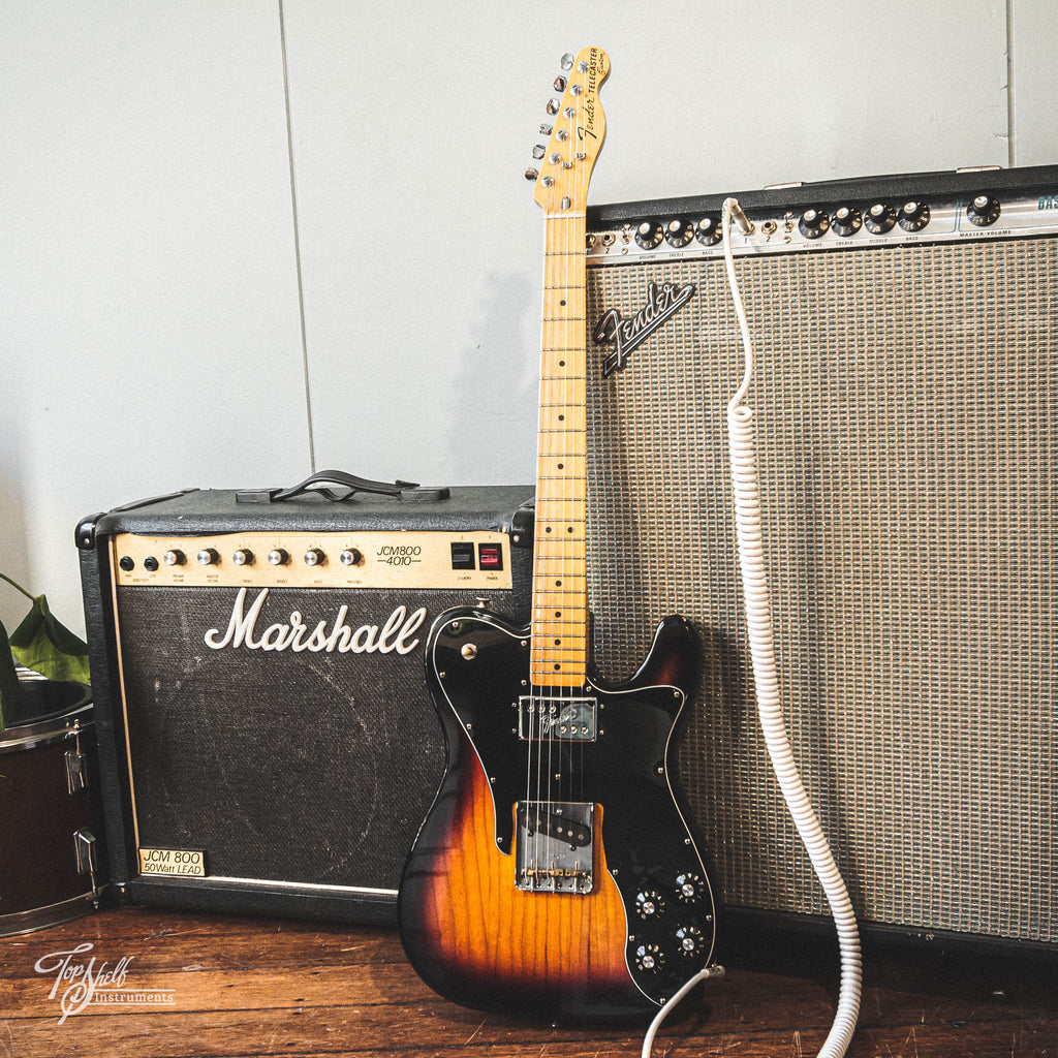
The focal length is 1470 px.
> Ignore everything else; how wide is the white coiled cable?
To grasp the white coiled cable, the gripper must open about 2 cm.
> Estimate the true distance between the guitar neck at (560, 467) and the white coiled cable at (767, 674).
Measured point to point, the guitar neck at (560, 467) and the white coiled cable at (767, 674) are 29 cm apart.
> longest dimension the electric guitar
Taking its longest dimension, the electric guitar measures about 95 cm.
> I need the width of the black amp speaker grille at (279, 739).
Width-wise, the black amp speaker grille at (279, 739) comes in at 37 cm.
